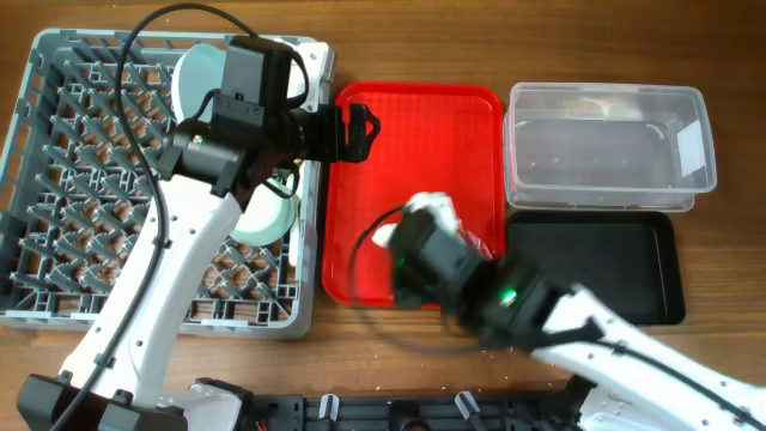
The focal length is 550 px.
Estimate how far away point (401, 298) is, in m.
0.634
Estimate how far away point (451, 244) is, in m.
0.514
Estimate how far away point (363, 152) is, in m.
0.621
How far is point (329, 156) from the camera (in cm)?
61.6
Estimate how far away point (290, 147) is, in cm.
57.5
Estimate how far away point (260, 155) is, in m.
0.484
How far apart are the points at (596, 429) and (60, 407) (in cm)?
55.1
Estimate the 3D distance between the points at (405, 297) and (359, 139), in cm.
18.9
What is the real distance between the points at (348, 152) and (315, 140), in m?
0.041
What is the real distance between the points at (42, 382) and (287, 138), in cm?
30.4
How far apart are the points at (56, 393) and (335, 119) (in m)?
0.363
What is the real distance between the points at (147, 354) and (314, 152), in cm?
29.8
